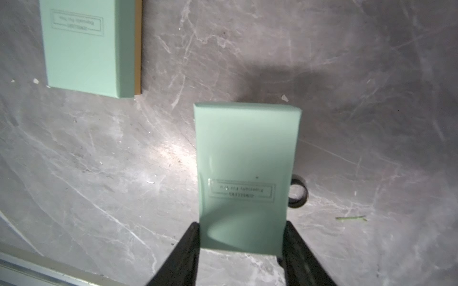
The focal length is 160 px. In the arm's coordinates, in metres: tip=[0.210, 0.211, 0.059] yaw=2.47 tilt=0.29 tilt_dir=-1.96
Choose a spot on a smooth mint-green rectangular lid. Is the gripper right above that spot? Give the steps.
Smooth mint-green rectangular lid: pixel (245, 134)
Where the gripper would land: (236, 231)
Error right in the picture: about 0.004 m
Error up in the picture: about 0.056 m
Picture right, in the arm's axes = (cos(yaw), sin(yaw)) = (cos(2.47), sin(2.47)) = (-0.783, 0.622)
Picture up, in the arm's axes = (-sin(yaw), cos(yaw)) = (-0.622, -0.783)
Move = error right * picture right + error up * picture up = 0.004 * (-0.783, 0.622) + 0.056 * (-0.622, -0.783) = (-0.038, -0.041) m
Target = tip + move = (0.210, 0.211) + (-0.038, -0.041) = (0.172, 0.170) m
Length of the move = sqrt((-0.038)^2 + (-0.041)^2) = 0.056 m
Lined up (within 0.02 m)? 0.056 >= 0.02, so no
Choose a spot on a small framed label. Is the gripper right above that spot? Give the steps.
Small framed label: pixel (74, 22)
Where the gripper would land: (236, 231)
Error right in the picture: about -0.104 m
Error up in the picture: about 0.114 m
Picture right, in the arm's axes = (cos(yaw), sin(yaw)) = (cos(2.47), sin(2.47)) = (-0.783, 0.622)
Picture up, in the arm's axes = (-sin(yaw), cos(yaw)) = (-0.622, -0.783)
Move = error right * picture right + error up * picture up = -0.104 * (-0.783, 0.622) + 0.114 * (-0.622, -0.783) = (0.011, -0.154) m
Target = tip + move = (0.210, 0.211) + (0.011, -0.154) = (0.221, 0.057) m
Length of the move = sqrt(0.011^2 + (-0.154)^2) = 0.154 m
Lined up (within 0.02 m)? 0.154 >= 0.02, so no
